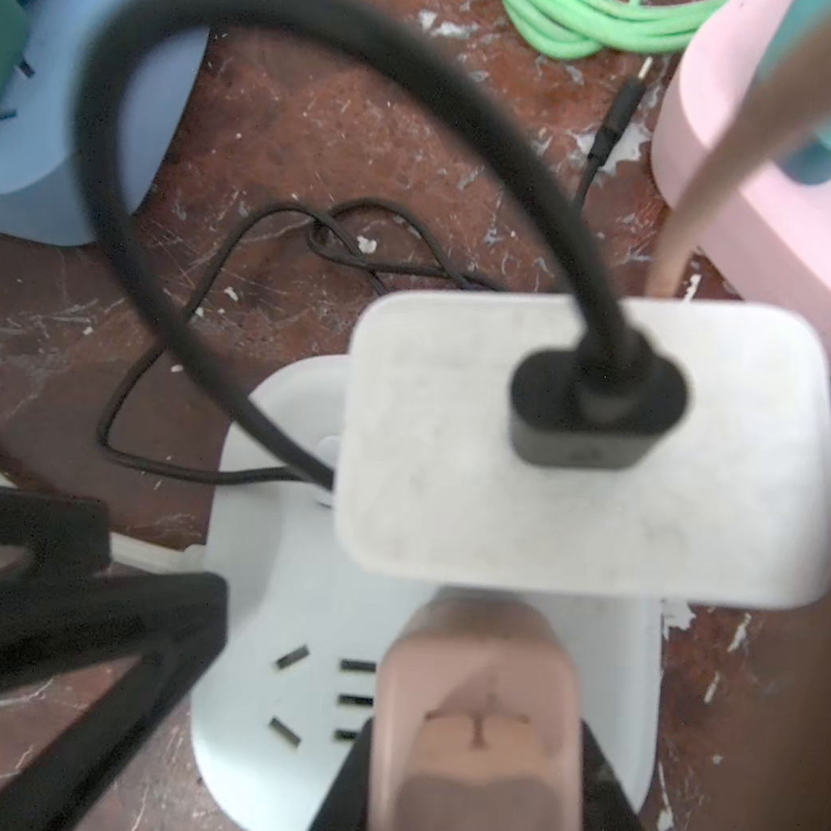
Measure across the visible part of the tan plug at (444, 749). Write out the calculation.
Actual size ≈ 2.6 cm
Edge pixels: (370, 749), (581, 749)
Size in the image = 581 - 370 = 211 px
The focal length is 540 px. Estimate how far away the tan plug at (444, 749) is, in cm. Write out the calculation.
Distance from the camera = focal length · actual size / size in the image = 540 · 2.6 / 211 = 6.7 cm
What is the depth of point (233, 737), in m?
0.112
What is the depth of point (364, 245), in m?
0.161
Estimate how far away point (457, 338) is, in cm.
6.4
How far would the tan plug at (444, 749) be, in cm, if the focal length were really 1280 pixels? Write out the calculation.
Distance from the camera = focal length · actual size / size in the image = 1280 · 2.6 / 211 = 15.8 cm
